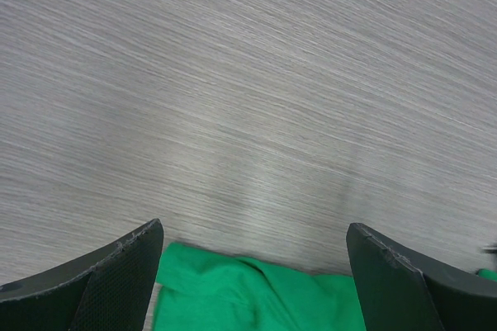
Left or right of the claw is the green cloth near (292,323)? right
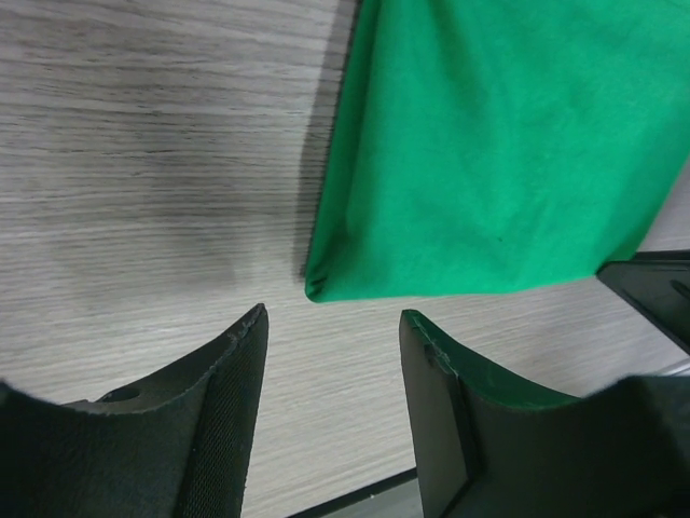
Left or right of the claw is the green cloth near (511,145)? right
